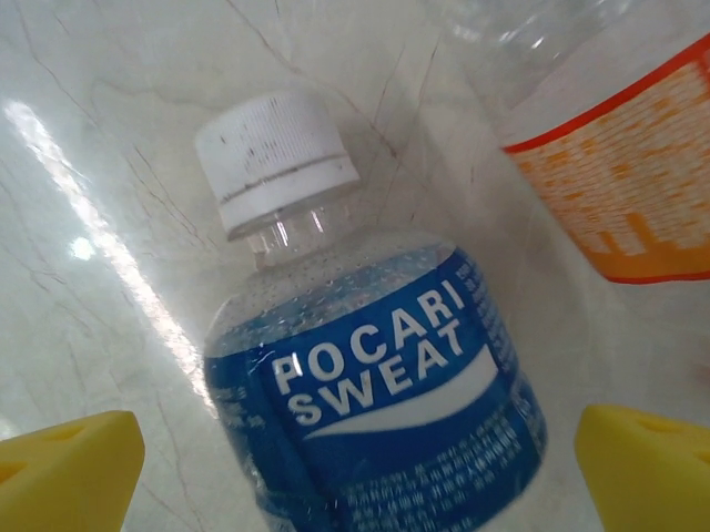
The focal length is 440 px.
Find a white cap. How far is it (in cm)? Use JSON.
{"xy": [279, 161], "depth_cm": 8.1}
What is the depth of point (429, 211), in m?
0.126
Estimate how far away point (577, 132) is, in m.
0.078
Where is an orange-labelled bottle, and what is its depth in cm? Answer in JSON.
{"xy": [621, 166], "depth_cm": 7.8}
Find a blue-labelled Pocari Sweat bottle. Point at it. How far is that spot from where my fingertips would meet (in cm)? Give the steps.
Where the fingertips would meet: at (356, 431), depth ≈ 9.3 cm
Blue-labelled Pocari Sweat bottle: at (377, 378), depth ≈ 6.9 cm
Ahead = object depth - fingertip depth = 6.9 - 9.3 = -2.4 cm
Right of the fingertips ≈ 0.3 cm
Down from the fingertips ≈ -1.7 cm
Distance = sqrt(ahead^2 + right^2 + down^2) = sqrt((-2.4)^2 + 0.3^2 + (-1.7)^2) = 3.0 cm
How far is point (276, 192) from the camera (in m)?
0.082
